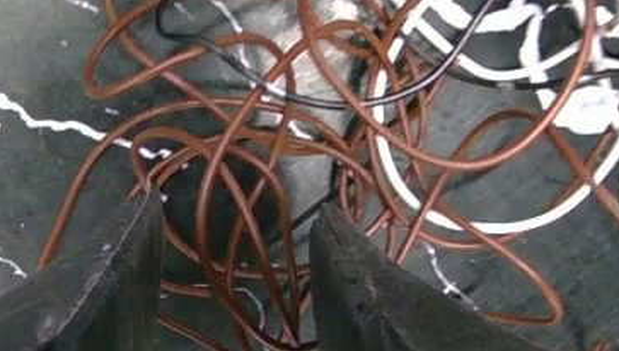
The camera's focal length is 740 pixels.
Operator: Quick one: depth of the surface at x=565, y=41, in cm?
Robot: 17.2cm
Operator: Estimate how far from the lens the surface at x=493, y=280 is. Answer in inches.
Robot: 7.4in
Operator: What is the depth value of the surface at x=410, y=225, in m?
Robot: 0.175m
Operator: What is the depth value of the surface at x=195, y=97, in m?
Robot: 0.154m
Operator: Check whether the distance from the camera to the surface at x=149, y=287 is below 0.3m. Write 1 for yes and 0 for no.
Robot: 1
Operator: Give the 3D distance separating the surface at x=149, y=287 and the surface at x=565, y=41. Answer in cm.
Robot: 11.3cm
